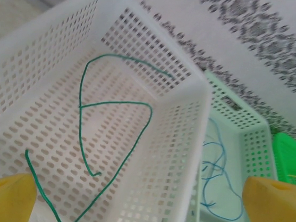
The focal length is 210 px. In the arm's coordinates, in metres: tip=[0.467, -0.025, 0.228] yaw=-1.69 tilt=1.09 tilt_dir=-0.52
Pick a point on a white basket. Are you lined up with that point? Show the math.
White basket: pixel (200, 86)
Where the gripper would land if lowered vertically: (29, 207)
Gap right in the image ≈ 0.226 m
Gap up in the image ≈ 0.212 m
Image right, in the arm's axes = (cos(yaw), sin(yaw)) = (cos(-1.69), sin(-1.69)) = (-0.119, -0.993)
Image up, in the arm's axes = (-sin(yaw), cos(yaw)) = (0.993, -0.119)
Move = gap right × image right + gap up × image up = 0.226 × (-0.119, -0.993) + 0.212 × (0.993, -0.119) = (0.184, -0.250) m
New position = tip + move = (0.467, -0.025) + (0.184, -0.250) = (0.651, -0.275) m
Distance to move = √(0.184² + (-0.250)²) = 0.310 m
Lined up (within 0.02 m)? 0.310 ≥ 0.02, so no
